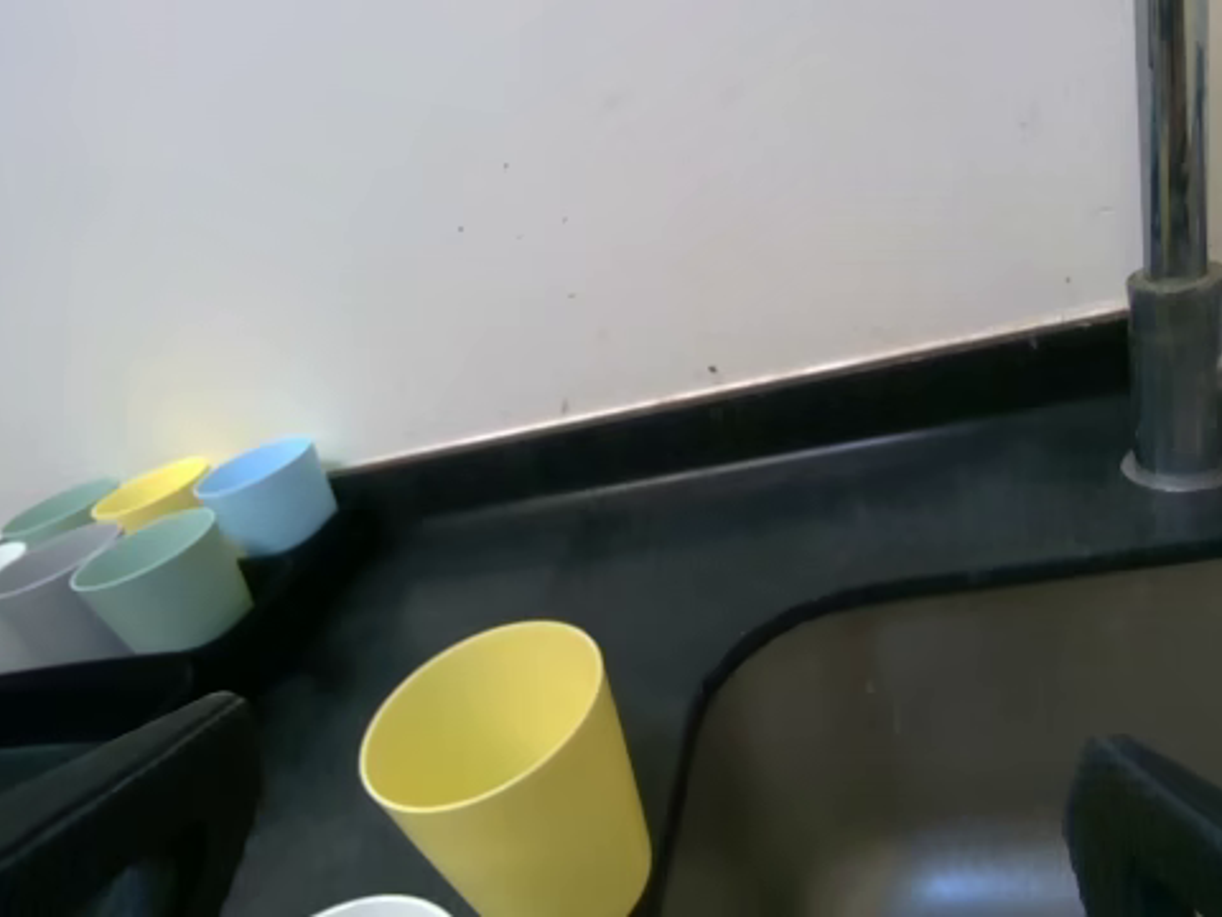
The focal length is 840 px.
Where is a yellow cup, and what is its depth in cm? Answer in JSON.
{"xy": [495, 750], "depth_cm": 28.2}
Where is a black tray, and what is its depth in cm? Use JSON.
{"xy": [296, 576], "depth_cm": 48.2}
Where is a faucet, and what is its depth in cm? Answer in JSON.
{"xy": [1207, 355], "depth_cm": 35.5}
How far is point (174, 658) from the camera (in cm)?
41.2
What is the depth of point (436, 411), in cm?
55.3
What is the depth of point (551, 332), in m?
0.513
